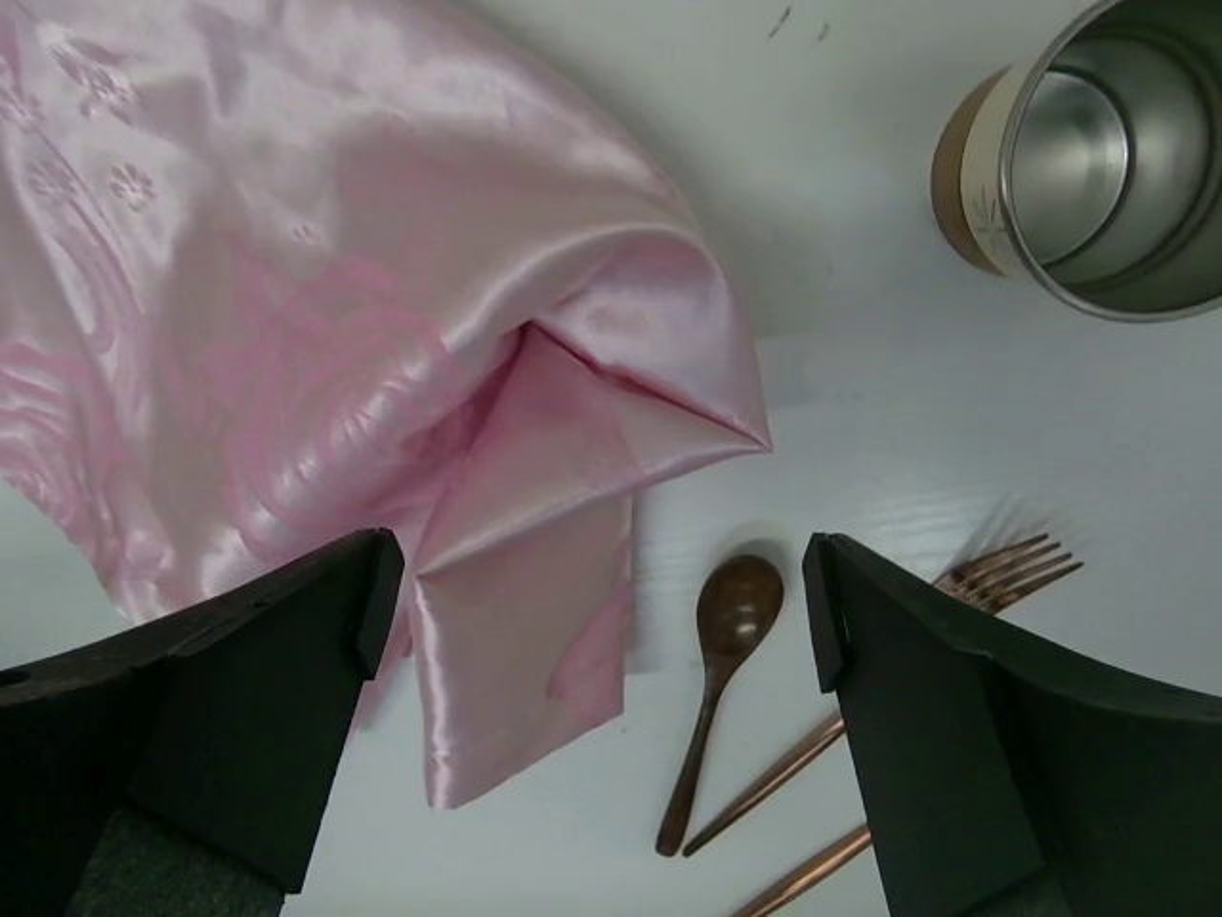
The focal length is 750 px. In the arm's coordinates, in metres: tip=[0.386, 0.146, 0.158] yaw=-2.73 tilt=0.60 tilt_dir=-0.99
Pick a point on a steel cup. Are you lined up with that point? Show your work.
Steel cup: at (1117, 163)
Spot straight below the gripper: (642, 443)
Offset right in the picture ≈ 0.151 m
Offset up in the picture ≈ 0.084 m
Picture right, in the arm's axes = (cos(yaw), sin(yaw)) = (cos(-2.73), sin(-2.73)) = (-0.916, -0.400)
Picture up, in the arm's axes = (-sin(yaw), cos(yaw)) = (0.400, -0.916)
Move = offset right · picture right + offset up · picture up = 0.151 · (-0.916, -0.400) + 0.084 · (0.400, -0.916) = (-0.105, -0.137) m
Target = tip + move = (0.386, 0.146) + (-0.105, -0.137) = (0.281, 0.009) m
Length of the move = √((-0.105)² + (-0.137)²) = 0.173 m
Lined up (within 0.02 m)? 0.173 ≥ 0.02, so no
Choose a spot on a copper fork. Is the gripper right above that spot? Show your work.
Copper fork: at (1003, 570)
Spot straight below the gripper: (642, 443)
Offset right in the picture ≈ 0.132 m
Offset up in the picture ≈ -0.064 m
Picture right, in the arm's axes = (cos(yaw), sin(yaw)) = (cos(-2.73), sin(-2.73)) = (-0.916, -0.400)
Picture up, in the arm's axes = (-sin(yaw), cos(yaw)) = (0.400, -0.916)
Move = offset right · picture right + offset up · picture up = 0.132 · (-0.916, -0.400) + (-0.064) · (0.400, -0.916) = (-0.147, 0.006) m
Target = tip + move = (0.386, 0.146) + (-0.147, 0.006) = (0.239, 0.152) m
Length of the move = √((-0.147)² + 0.006²) = 0.147 m
Lined up (within 0.02 m)? 0.147 ≥ 0.02, so no
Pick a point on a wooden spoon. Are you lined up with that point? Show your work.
Wooden spoon: at (716, 688)
Spot straight below the gripper: (642, 443)
Offset right in the picture ≈ 0.024 m
Offset up in the picture ≈ -0.121 m
Picture right, in the arm's axes = (cos(yaw), sin(yaw)) = (cos(-2.73), sin(-2.73)) = (-0.916, -0.400)
Picture up, in the arm's axes = (-sin(yaw), cos(yaw)) = (0.400, -0.916)
Move = offset right · picture right + offset up · picture up = 0.024 · (-0.916, -0.400) + (-0.121) · (0.400, -0.916) = (-0.070, 0.101) m
Target = tip + move = (0.386, 0.146) + (-0.070, 0.101) = (0.316, 0.247) m
Length of the move = √((-0.070)² + 0.101²) = 0.123 m
Lined up (within 0.02 m)? 0.123 ≥ 0.02, so no
